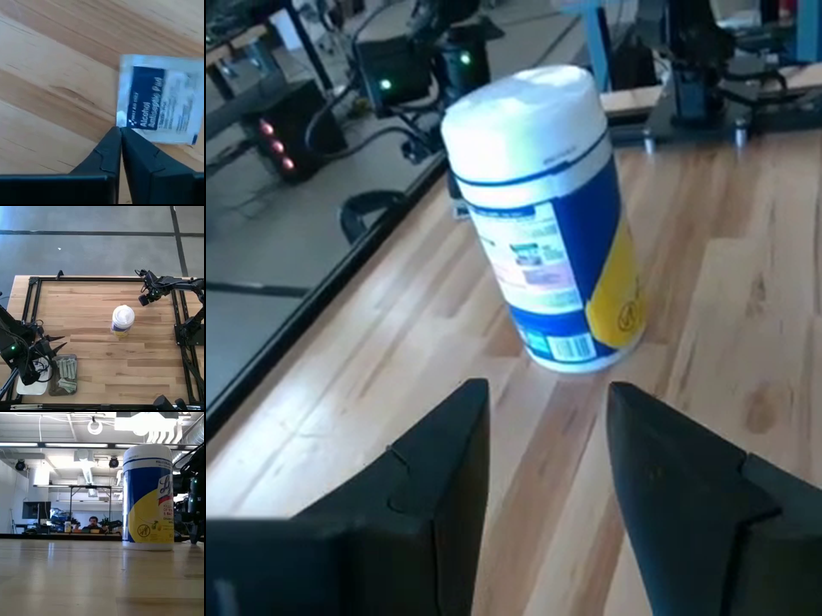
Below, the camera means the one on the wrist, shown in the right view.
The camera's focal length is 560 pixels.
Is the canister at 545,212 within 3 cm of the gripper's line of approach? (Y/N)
Y
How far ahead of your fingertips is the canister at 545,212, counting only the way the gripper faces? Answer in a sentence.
Moving straight along its axis, the tool tip reaches the level of the canister at 545,212 after 25.9 cm.
